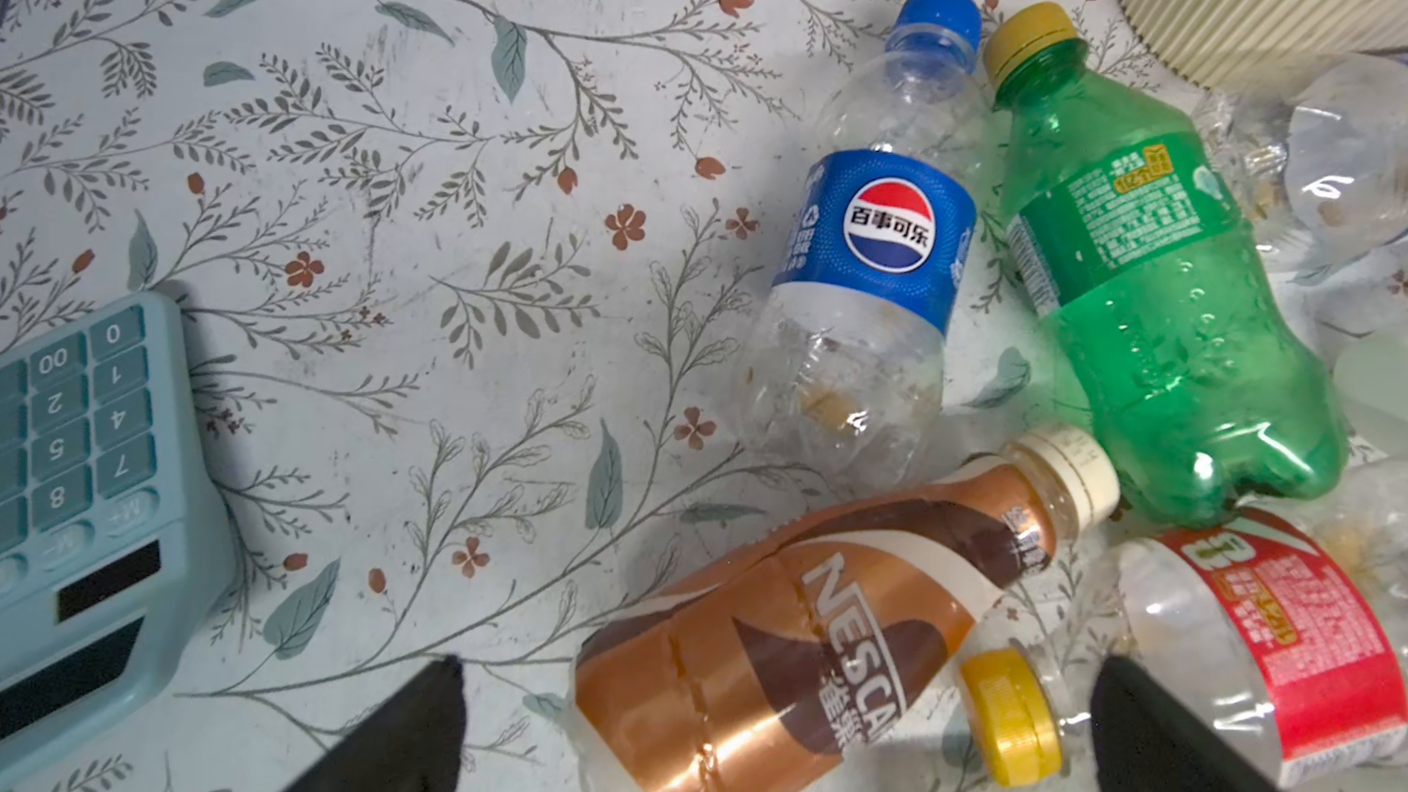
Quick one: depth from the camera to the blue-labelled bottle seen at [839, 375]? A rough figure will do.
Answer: Measured from the camera, the blue-labelled bottle seen at [839, 375] is 7 inches away.
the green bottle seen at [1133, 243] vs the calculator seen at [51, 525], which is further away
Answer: Checking the green bottle seen at [1133, 243] against the calculator seen at [51, 525], the farther from the camera turns out to be the calculator.
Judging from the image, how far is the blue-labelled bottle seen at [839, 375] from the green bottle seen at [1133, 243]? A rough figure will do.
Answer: distance from the blue-labelled bottle seen at [839, 375] to the green bottle seen at [1133, 243] is roughly 4 inches
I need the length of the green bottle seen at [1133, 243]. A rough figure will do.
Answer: The maximum extent of the green bottle seen at [1133, 243] is roughly 6 inches.
